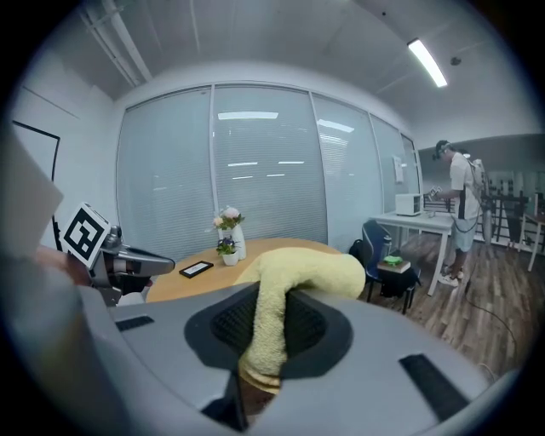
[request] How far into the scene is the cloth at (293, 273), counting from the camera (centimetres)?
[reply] 9.1 centimetres
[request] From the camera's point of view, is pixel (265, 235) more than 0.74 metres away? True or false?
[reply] true
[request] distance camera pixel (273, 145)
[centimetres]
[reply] 113.1 centimetres
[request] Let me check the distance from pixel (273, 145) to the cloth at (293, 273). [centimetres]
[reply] 128.0 centimetres
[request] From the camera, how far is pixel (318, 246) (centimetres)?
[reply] 80.8 centimetres
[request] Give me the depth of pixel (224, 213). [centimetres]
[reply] 64.9 centimetres
